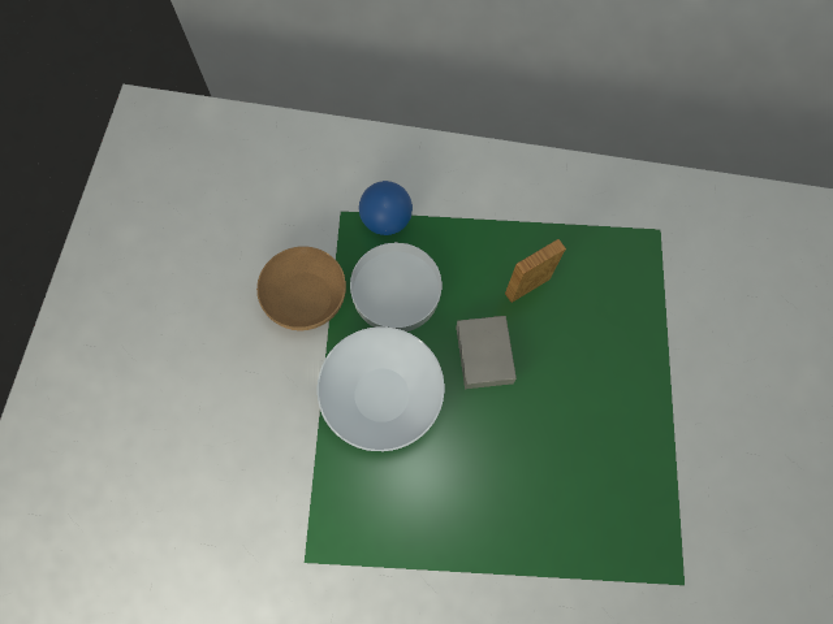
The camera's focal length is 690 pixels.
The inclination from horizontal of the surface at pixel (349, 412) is 36°.
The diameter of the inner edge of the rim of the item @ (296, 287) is 10.1 centimeters.
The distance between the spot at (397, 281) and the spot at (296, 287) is 12.5 centimeters.
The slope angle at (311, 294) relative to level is 0°.
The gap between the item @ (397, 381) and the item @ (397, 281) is 1.2 centimeters.
